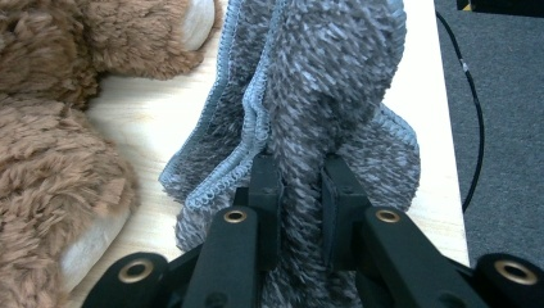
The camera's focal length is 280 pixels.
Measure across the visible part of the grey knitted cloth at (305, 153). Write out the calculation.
Physical span ≈ 10.6 cm
Edges: (177, 153), (417, 153)
Span in the image = 417 - 177 = 240 px
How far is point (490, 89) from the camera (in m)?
0.956
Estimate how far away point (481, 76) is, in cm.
97.6
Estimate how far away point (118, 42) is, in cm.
17.9
